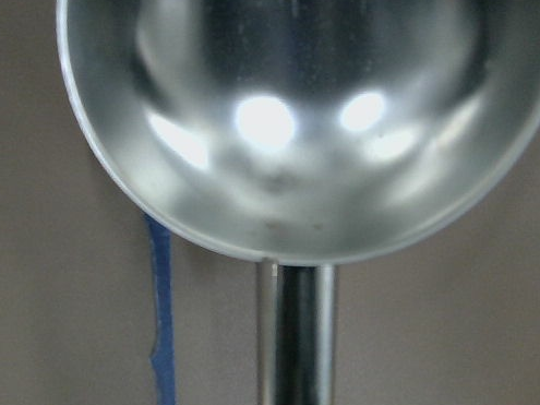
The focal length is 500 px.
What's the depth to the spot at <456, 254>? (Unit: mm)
Estimated at 194 mm.

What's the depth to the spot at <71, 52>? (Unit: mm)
Estimated at 116 mm.

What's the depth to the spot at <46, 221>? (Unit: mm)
Estimated at 169 mm.

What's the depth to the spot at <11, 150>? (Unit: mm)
Estimated at 158 mm.

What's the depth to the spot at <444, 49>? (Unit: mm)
Estimated at 134 mm.

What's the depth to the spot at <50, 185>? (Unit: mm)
Estimated at 164 mm.

